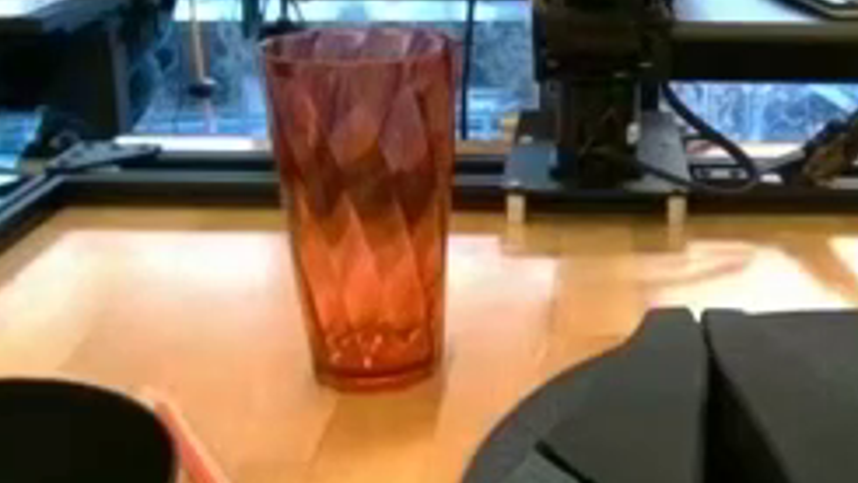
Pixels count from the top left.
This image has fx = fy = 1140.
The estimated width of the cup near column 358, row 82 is 7 cm.
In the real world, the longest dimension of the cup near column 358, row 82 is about 17 cm.
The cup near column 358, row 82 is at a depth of 49 cm.
